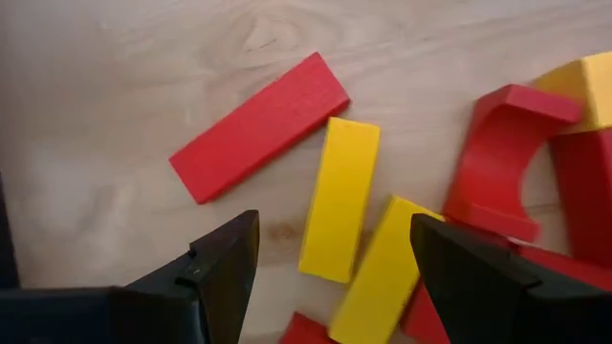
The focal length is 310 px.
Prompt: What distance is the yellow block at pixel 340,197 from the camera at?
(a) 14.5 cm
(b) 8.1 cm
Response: (a) 14.5 cm

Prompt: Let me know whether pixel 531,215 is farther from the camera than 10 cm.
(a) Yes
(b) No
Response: (a) Yes

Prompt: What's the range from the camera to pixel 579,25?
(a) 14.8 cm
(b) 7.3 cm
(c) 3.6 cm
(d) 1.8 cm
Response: (a) 14.8 cm

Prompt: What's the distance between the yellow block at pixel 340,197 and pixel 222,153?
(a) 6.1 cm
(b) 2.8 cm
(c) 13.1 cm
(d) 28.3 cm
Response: (a) 6.1 cm

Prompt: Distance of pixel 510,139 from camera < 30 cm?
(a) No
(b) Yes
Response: (b) Yes

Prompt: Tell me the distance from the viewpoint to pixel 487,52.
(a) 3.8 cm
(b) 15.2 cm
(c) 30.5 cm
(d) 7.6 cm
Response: (b) 15.2 cm

